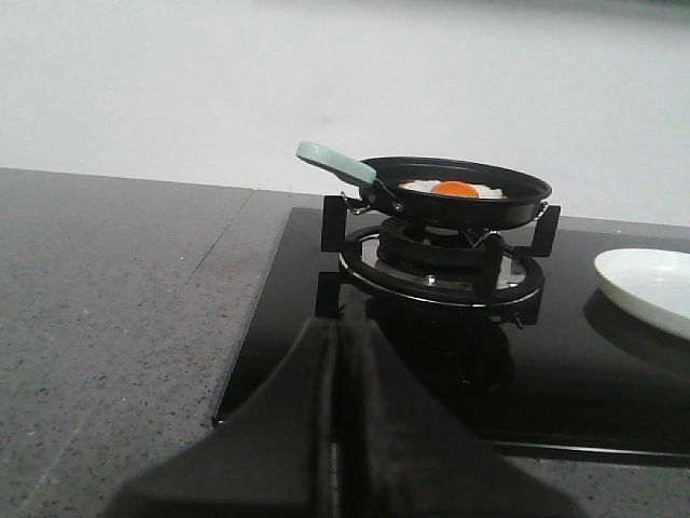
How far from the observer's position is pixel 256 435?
0.071 meters

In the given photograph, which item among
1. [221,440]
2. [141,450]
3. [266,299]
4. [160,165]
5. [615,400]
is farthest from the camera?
[160,165]

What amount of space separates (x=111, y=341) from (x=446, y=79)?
0.531 metres

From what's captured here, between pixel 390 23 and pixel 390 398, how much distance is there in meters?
0.656

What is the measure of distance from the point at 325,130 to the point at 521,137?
264 millimetres

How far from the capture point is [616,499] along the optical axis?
0.763ft

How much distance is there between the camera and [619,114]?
0.705 m

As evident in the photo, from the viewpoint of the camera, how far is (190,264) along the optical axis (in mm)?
449

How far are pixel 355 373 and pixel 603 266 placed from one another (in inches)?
17.09

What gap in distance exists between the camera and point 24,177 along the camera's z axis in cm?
68.4

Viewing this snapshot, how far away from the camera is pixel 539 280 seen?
1.491 feet

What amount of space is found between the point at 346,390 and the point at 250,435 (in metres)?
0.037

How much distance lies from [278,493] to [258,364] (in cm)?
25.8

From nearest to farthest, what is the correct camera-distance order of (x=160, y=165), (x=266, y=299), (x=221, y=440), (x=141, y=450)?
1. (x=221, y=440)
2. (x=141, y=450)
3. (x=266, y=299)
4. (x=160, y=165)

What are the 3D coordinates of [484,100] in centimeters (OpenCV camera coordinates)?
(18.3, -17.7, 69.9)

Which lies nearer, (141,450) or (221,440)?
(221,440)

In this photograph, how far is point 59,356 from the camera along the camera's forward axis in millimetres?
302

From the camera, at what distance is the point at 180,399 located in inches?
10.74

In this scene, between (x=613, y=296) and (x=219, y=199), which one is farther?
(x=219, y=199)

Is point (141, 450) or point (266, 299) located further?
point (266, 299)

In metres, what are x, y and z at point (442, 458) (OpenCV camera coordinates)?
(0.012, 0.027, 0.065)

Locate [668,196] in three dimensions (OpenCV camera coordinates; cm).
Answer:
(44.8, -5.3, 73.9)

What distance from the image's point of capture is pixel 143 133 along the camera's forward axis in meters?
0.712
